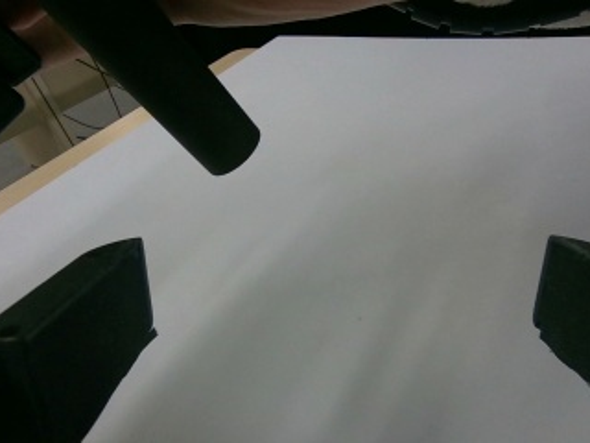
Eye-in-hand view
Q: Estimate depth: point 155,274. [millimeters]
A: 288 mm
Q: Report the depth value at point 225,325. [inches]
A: 9.6 in
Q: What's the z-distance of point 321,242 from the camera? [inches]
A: 11.3 in
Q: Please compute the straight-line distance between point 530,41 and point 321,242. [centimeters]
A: 45.3 cm
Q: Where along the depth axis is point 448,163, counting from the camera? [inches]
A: 13.2 in
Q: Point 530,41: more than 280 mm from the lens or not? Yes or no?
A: Yes
